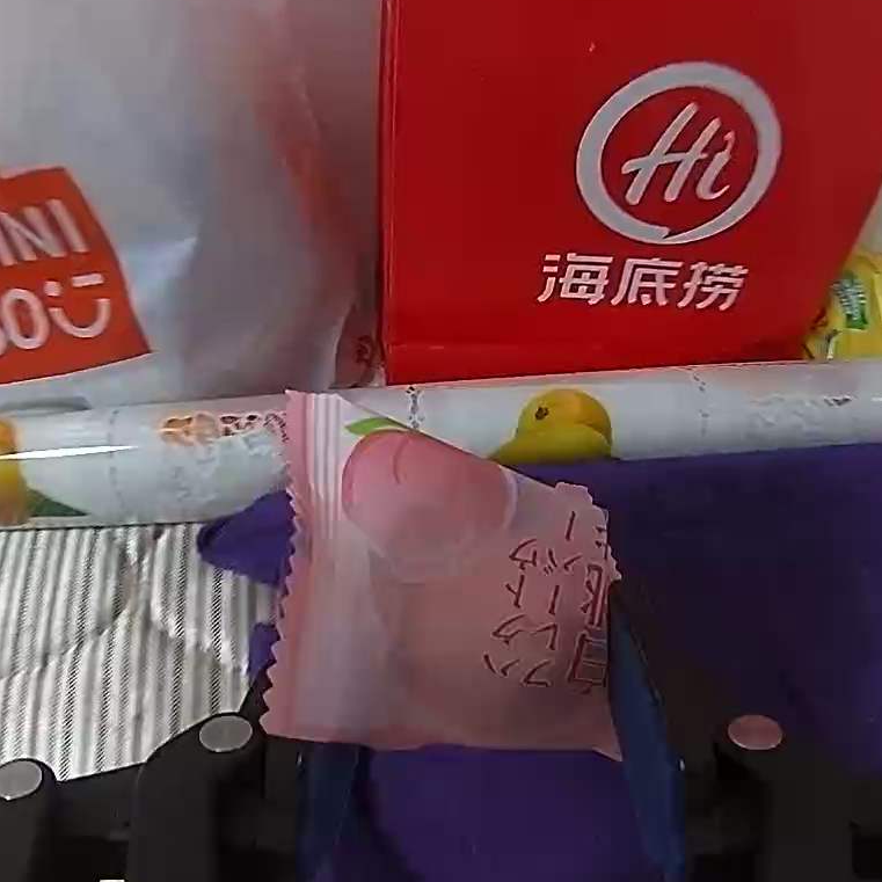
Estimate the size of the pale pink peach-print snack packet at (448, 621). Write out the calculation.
True span: about 4.4 cm
Edges: (441, 744), (459, 448)
Span in the image = sqrt((459 - 441)^2 + (744 - 448)^2) = 297 px
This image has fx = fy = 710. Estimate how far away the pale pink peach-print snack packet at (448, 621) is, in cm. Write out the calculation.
Depth = focal length * true span / span in the image = 710 * 4.4 / 297 = 10.5 cm
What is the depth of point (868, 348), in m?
0.379
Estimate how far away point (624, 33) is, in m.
0.213
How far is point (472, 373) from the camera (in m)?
0.330
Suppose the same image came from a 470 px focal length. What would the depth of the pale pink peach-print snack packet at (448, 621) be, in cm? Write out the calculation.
Depth = focal length * true span / span in the image = 470 * 4.4 / 297 = 7.0 cm
